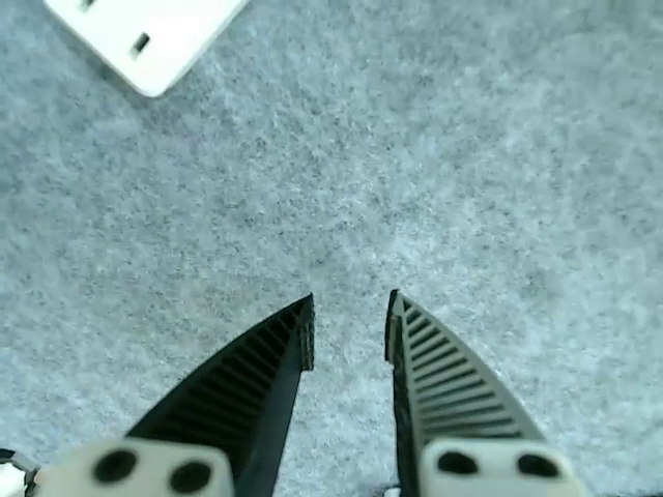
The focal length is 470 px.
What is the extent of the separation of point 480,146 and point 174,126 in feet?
0.264

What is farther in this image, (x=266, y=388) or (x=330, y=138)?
(x=330, y=138)

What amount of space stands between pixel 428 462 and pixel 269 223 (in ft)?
0.275

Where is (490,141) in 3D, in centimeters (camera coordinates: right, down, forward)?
(4.0, -2.7, 11.7)

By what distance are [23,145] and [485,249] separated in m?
0.136

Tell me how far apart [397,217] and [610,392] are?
0.098m

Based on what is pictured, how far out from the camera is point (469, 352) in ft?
0.343

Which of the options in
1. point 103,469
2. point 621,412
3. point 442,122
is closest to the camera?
point 103,469

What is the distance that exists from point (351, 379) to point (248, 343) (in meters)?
0.069

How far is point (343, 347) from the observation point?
0.528ft

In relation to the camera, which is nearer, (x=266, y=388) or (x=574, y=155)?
(x=266, y=388)

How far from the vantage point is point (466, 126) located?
0.380 feet

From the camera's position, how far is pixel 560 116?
11.2cm

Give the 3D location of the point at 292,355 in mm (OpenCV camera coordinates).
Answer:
(-9, 26, 114)

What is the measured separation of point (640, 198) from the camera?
121 mm

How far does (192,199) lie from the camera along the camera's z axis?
5.41 inches

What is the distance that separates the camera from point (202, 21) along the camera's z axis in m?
0.096

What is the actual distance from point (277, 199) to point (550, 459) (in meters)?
0.091

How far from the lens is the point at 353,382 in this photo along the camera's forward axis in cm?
17.0

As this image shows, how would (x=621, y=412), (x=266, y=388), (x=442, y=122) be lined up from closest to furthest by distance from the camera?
(x=266, y=388), (x=442, y=122), (x=621, y=412)

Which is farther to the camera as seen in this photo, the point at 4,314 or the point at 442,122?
the point at 4,314

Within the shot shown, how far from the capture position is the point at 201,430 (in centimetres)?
8.4

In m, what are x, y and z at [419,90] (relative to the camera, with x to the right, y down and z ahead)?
(0.021, -0.038, 0.113)
